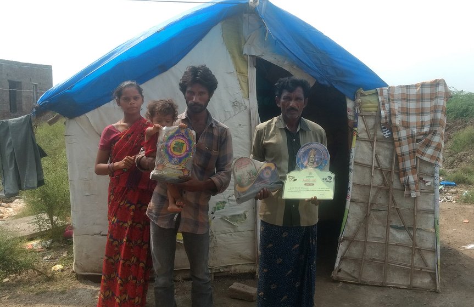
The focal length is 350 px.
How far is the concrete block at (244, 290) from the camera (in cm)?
341.0
